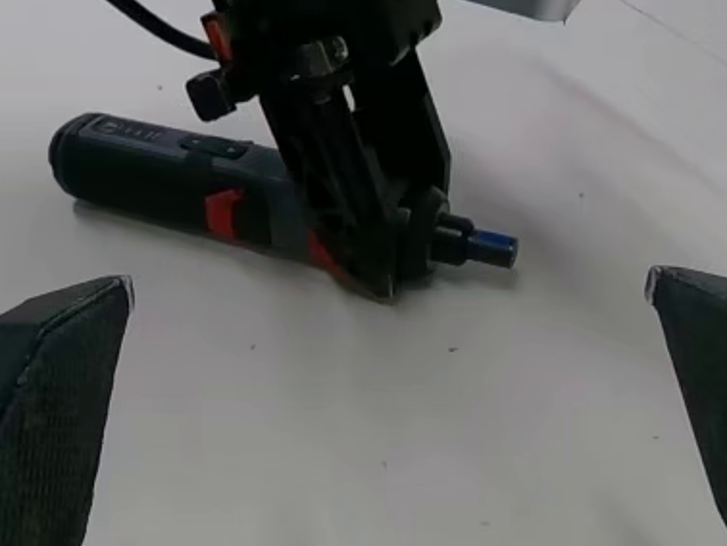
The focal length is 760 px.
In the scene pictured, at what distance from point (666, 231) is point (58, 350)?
0.22 meters

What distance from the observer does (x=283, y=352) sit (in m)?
0.22

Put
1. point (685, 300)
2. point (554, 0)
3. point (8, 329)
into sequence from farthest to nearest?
point (554, 0) → point (685, 300) → point (8, 329)

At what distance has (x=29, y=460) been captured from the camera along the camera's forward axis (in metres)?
0.07

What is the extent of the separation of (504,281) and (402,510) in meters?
0.08

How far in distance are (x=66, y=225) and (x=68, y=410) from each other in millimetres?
222

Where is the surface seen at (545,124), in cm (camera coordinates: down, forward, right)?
(-5.9, 29.6, 7.2)

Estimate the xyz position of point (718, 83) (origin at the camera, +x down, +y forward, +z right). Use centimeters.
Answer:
(-7.8, 31.0, 14.5)

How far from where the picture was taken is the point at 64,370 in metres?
0.08

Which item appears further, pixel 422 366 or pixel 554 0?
pixel 422 366

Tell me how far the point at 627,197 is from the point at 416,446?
0.12 meters

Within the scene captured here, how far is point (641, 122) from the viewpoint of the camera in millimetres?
293

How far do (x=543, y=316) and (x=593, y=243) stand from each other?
37 millimetres

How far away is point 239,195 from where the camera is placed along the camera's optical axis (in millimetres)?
243

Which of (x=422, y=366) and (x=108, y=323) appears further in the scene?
(x=422, y=366)

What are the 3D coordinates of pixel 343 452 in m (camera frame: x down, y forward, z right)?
(0.047, 0.199, -0.005)

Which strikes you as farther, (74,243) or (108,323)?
(74,243)

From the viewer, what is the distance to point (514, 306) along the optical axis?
231 millimetres

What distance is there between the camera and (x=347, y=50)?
0.621 ft

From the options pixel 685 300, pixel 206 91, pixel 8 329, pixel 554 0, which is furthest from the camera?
pixel 206 91

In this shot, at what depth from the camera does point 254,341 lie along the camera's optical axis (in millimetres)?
228

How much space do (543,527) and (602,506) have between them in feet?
0.05

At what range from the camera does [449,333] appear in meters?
0.23
